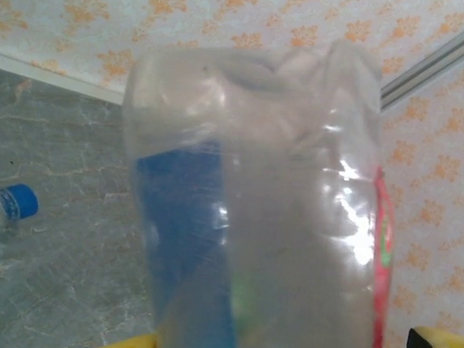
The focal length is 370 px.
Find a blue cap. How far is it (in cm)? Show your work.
Pixel: (18, 198)
Opposite edges: (14, 185), (25, 217)
Apparent size = sqrt((25 - 14)^2 + (217 - 185)^2) = 34 px
True size ≈ 3.1 cm
Depth = focal length * true size / apparent size = 370 * 3.1 / 34 = 33.7 cm
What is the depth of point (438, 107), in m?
0.738
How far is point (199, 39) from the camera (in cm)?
53.0
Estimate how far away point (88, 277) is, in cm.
39.9
